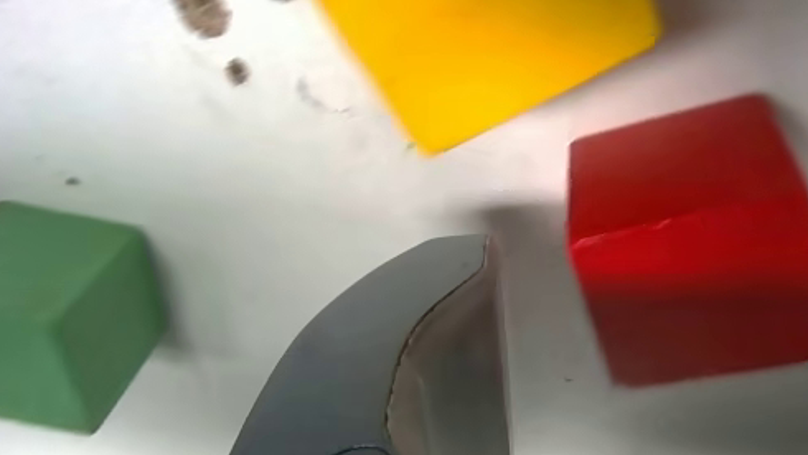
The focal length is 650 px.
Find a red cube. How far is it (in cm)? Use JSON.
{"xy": [690, 234], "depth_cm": 10.8}
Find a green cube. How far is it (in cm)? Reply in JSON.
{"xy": [56, 312], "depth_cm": 14.7}
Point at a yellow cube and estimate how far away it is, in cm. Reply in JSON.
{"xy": [465, 2], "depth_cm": 8.6}
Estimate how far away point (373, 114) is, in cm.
14.2
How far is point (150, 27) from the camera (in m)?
0.134
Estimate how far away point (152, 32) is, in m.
0.135
